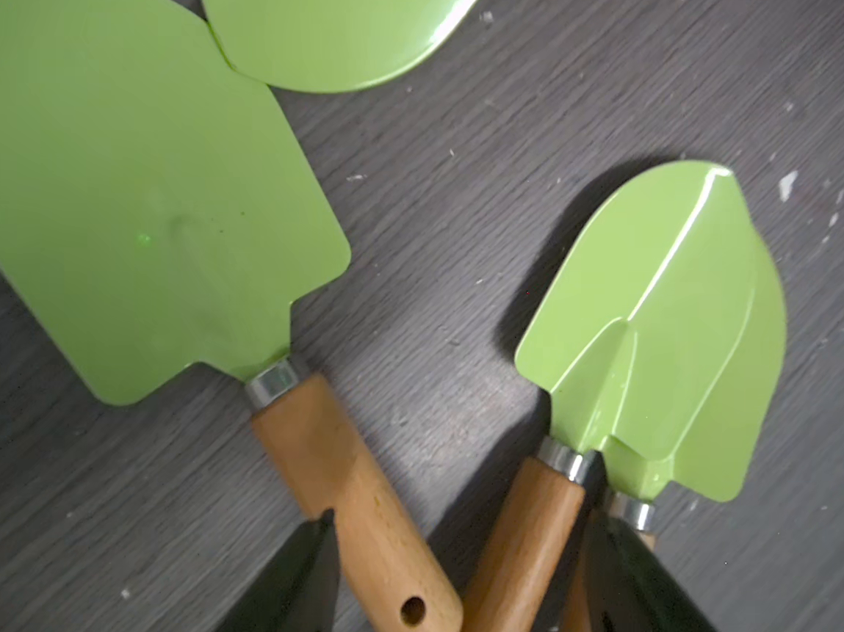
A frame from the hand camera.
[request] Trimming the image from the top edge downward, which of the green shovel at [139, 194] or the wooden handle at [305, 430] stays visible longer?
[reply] The wooden handle.
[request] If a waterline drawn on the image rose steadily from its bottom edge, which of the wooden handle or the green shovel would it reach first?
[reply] The wooden handle.
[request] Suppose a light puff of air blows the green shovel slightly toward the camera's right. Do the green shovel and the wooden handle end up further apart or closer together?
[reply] Closer together.
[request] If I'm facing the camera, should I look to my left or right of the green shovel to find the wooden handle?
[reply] Left.
